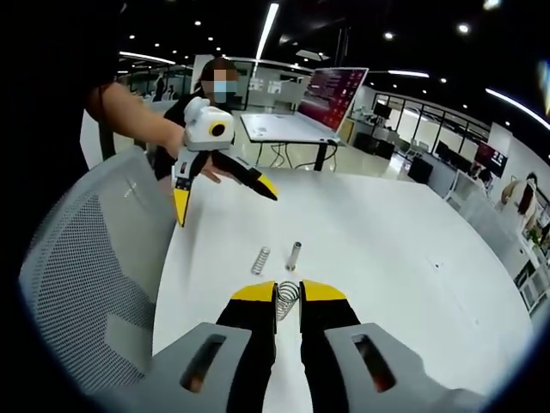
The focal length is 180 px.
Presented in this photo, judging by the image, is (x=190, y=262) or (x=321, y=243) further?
(x=321, y=243)

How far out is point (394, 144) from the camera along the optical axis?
4.483m

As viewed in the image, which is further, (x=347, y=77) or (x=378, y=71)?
(x=378, y=71)

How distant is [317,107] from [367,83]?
6.203 metres

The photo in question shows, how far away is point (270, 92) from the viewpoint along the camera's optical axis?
4.840 m

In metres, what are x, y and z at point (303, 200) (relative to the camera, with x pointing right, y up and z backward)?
(0.055, 0.010, -0.476)

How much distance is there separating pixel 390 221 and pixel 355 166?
3295mm

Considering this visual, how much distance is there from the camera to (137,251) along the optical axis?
0.693ft

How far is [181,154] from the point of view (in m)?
0.240

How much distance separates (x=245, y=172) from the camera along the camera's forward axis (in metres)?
0.293

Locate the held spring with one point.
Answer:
(288, 299)

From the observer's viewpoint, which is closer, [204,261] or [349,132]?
[204,261]

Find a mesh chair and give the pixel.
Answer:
[94,258]

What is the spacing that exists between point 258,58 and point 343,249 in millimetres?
6021

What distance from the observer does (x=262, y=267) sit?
28.0 cm

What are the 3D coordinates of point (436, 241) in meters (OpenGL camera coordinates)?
(0.475, -0.116, -0.408)

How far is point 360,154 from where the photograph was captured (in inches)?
171.38

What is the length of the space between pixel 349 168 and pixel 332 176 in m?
2.905

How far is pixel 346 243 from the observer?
14.24 inches
